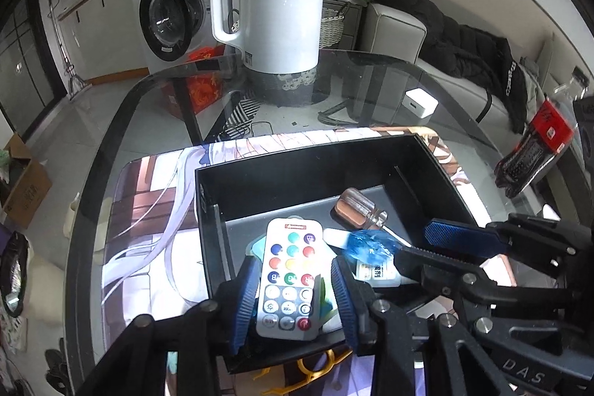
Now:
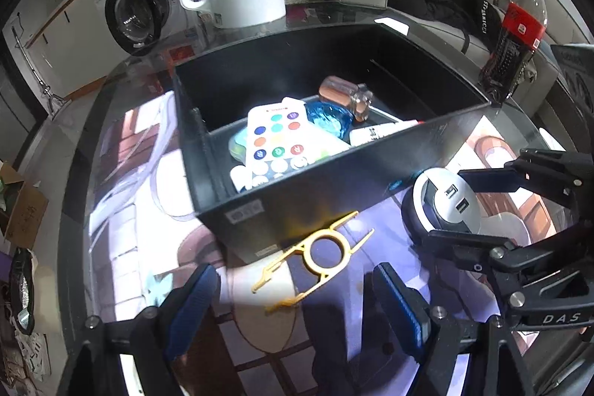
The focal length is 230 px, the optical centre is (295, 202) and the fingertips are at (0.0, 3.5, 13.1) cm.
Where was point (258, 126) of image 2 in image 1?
[275, 244]
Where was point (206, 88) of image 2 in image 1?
[228, 187]
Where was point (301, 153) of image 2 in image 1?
[309, 284]
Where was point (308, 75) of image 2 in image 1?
[330, 181]
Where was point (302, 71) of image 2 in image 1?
[326, 178]
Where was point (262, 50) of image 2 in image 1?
[288, 161]
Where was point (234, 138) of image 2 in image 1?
[251, 246]
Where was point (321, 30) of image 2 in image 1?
[352, 144]
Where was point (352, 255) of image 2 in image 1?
[336, 364]
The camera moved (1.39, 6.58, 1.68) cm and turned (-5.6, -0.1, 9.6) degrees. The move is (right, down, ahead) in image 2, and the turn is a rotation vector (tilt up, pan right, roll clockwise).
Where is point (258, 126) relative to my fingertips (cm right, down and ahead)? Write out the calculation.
Match in image 1: (275, 244)
Lens distortion: small
Corrected for the turn = (275, 244) rotated by (5.6, 0.1, -9.6) degrees = (281, 224)
Disparity in y = 224 - 126 = 98 px
Pixels from centre = 224 - 202 = 22 px
Depth = (focal length × move down - pixels from centre × move ahead) / disparity = (230 × 6.58 - 22 × 1.68) / 98 = (1513.4 - 36.96) / 98 = 1476.44 / 98 = 15.1 cm
Right of the camera ≈ -2.5 cm
Down from the camera ≈ -5.2 cm
Offset = (right, down, depth) - fingertips = (-2.5, -5.2, 15.1) - (0.0, 3.5, 13.1) = (-2.5, -8.7, 2.0) cm
Between the fingers? no
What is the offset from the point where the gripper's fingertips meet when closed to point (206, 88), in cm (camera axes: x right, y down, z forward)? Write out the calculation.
Match in image 1: (228, 187)
Lens distortion: too large to triangulate
Depth by eye ≈ 14.3 cm
Right of the camera ≈ -6.4 cm
Down from the camera ≈ -8.3 cm
Offset = (right, down, depth) - fingertips = (-6.4, -8.3, 14.3) - (0.0, 3.5, 13.1) = (-6.4, -11.8, 1.2) cm
Between the fingers? no
